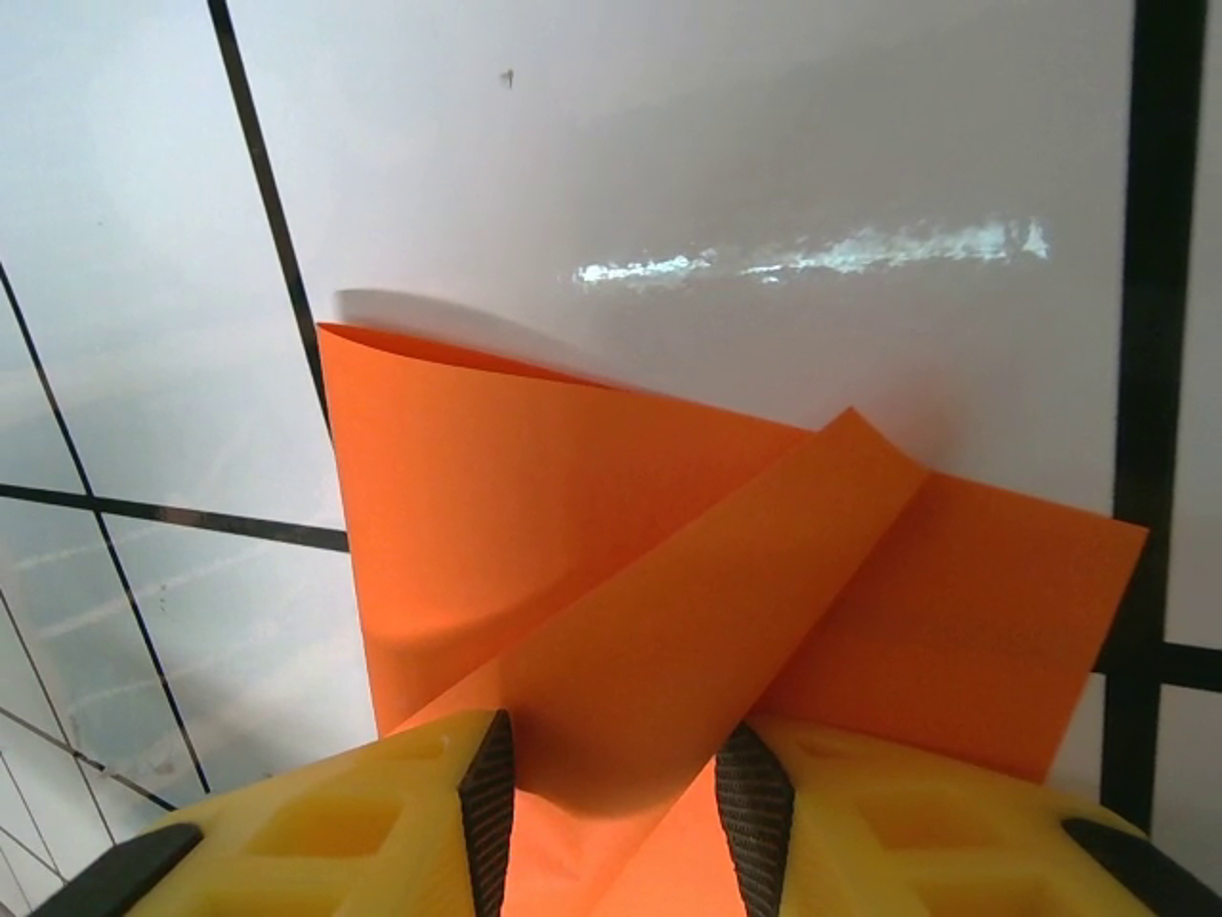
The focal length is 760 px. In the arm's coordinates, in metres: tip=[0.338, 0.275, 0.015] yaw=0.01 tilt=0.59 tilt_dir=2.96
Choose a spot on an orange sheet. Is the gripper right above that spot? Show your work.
Orange sheet: at (625, 568)
Going straight down, the gripper lands at: (627, 745)
Gap right in the image ~ -0.002 m
Gap up in the image ~ 0.023 m
Image right, in the arm's axes = (cos(yaw), sin(yaw)) = (cos(0.01), sin(0.01)) = (1.000, 0.010)
Image up, in the arm's axes = (-sin(yaw), cos(yaw)) = (-0.010, 1.000)
Move = gap right * image right + gap up * image up = -0.002 * (1.000, 0.010) + 0.023 * (-0.010, 1.000) = (-0.002, 0.023) m
Target = tip + move = (0.338, 0.275) + (-0.002, 0.023) = (0.336, 0.298) m
Length of the move = sqrt((-0.002)**2 + 0.023**2) = 0.023 m
Lined up (within 0.02 m)? 0.023 >= 0.02, so no
